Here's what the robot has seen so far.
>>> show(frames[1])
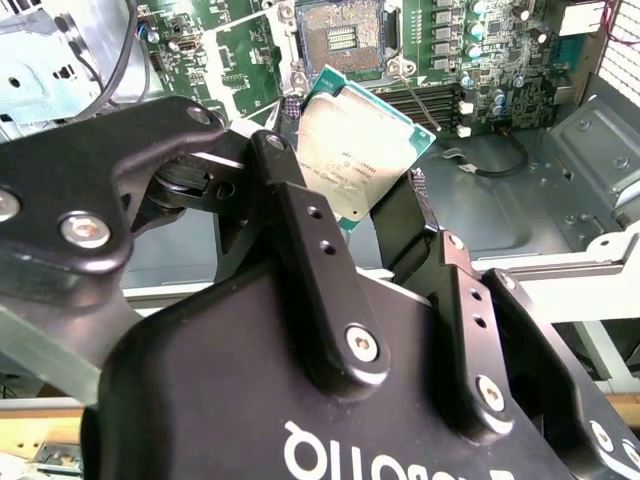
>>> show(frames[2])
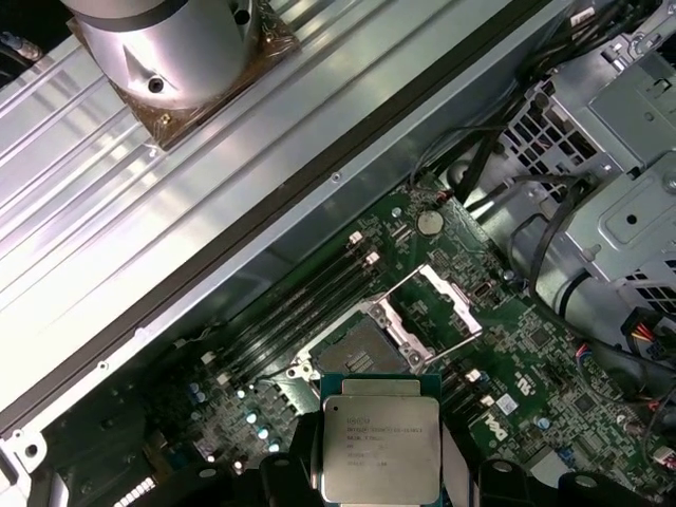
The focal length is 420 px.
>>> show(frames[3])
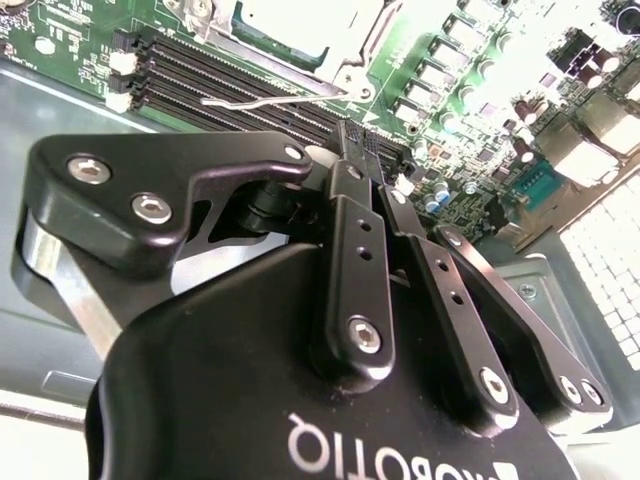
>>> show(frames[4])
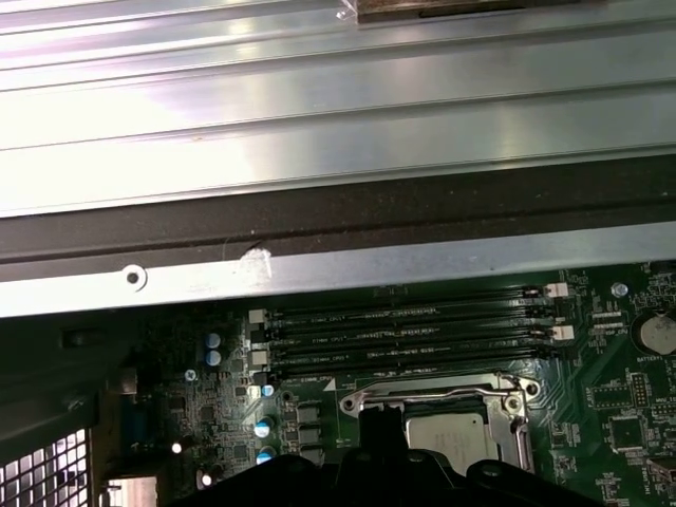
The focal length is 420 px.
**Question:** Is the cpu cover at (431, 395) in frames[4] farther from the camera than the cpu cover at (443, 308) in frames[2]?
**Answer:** No

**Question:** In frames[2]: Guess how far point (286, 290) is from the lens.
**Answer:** Approx. 13.2 inches

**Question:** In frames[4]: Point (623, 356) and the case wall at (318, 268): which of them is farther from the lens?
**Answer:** Point (623, 356)

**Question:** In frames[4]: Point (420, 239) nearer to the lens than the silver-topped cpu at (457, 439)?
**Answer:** Yes

